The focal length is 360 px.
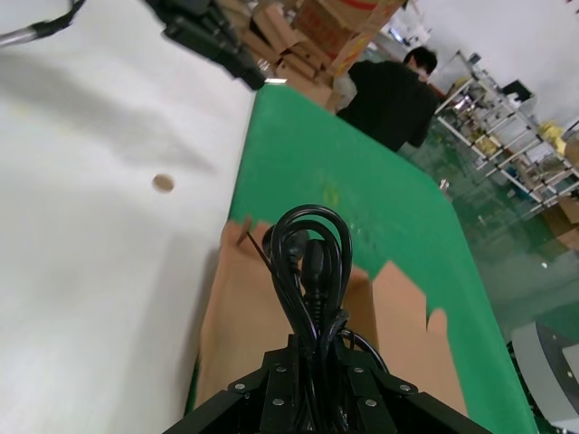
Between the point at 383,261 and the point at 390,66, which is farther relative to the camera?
the point at 390,66

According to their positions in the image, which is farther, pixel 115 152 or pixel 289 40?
pixel 289 40

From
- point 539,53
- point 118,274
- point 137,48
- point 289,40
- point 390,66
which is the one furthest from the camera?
point 539,53

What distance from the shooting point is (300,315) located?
0.15m

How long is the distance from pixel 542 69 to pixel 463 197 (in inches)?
78.48

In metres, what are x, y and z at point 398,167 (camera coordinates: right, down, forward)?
(0.266, -0.128, 0.880)

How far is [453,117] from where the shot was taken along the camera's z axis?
439.6 centimetres

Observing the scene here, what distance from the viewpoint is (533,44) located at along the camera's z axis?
3952 millimetres

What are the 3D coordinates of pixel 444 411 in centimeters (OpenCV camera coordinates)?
(4.2, 5.3, 9.6)

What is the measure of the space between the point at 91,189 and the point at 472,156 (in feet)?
15.92

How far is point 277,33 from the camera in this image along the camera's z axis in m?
1.52

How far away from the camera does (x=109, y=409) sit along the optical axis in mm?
278

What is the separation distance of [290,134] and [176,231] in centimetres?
34.5

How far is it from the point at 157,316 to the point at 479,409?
19.42 inches

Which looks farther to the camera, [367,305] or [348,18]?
[348,18]

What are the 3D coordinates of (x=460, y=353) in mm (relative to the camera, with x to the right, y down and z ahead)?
(282, 223, 586)

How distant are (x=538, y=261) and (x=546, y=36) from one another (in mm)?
2498

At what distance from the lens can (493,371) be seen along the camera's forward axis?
606 millimetres

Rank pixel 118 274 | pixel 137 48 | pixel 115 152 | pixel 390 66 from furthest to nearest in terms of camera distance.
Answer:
pixel 390 66, pixel 137 48, pixel 115 152, pixel 118 274

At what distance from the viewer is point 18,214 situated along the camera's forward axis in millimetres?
322

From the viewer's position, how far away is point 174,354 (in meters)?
0.33

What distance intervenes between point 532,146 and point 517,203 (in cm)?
75.0

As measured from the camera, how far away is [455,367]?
557mm
